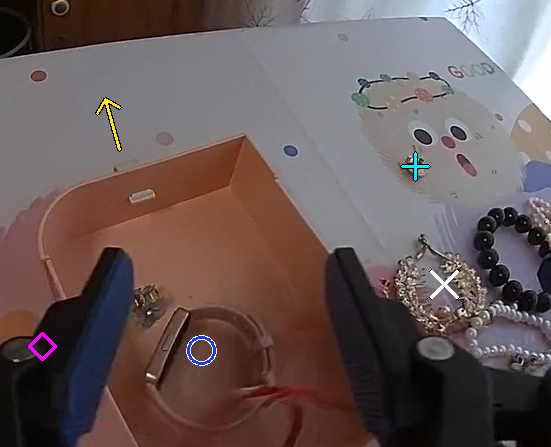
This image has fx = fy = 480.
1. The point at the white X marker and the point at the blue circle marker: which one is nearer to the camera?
The point at the blue circle marker.
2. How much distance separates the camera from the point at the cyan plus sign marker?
370 millimetres.
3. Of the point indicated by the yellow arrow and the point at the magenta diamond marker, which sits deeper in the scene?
The point indicated by the yellow arrow.
